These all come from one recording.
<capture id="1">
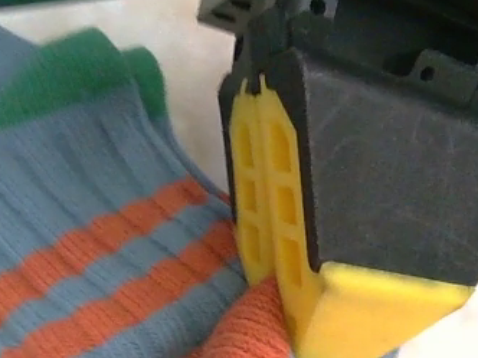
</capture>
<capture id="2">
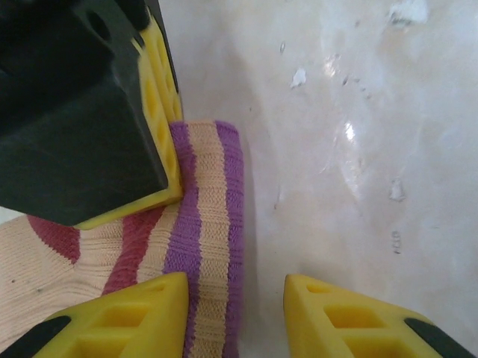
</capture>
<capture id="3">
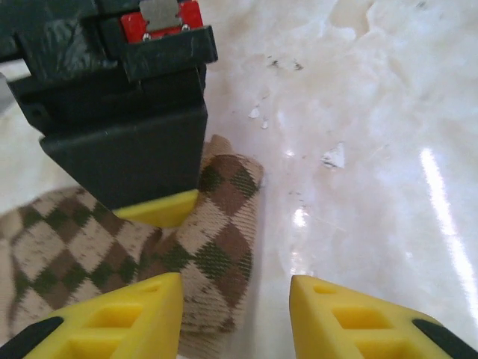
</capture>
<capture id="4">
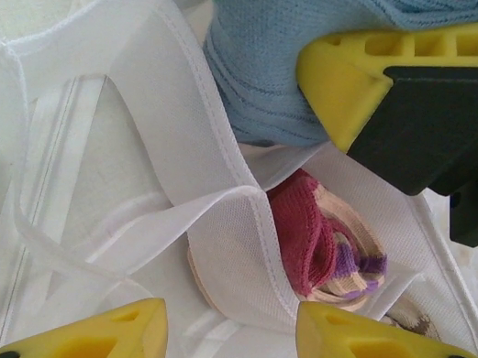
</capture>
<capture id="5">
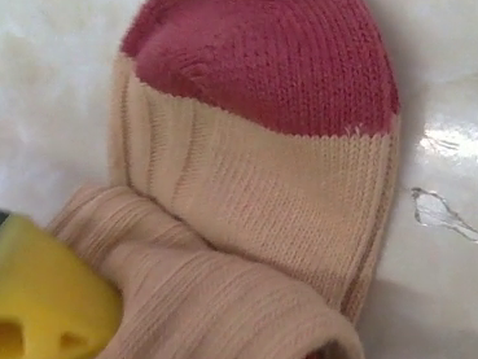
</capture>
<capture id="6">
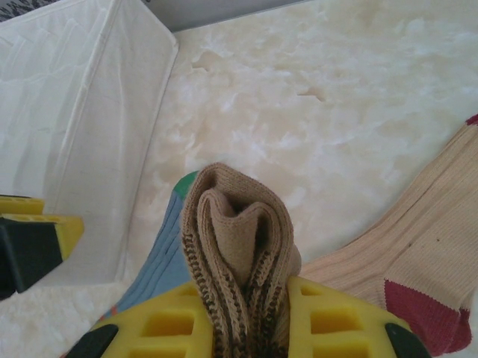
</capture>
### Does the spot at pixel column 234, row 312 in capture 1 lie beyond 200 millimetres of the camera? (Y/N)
N.

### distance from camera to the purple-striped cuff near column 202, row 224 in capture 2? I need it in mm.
The depth is 102 millimetres.

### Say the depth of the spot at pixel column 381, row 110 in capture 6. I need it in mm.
Its depth is about 254 millimetres.

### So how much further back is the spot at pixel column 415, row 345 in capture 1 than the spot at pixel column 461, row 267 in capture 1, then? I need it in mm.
It's 59 millimetres deeper.

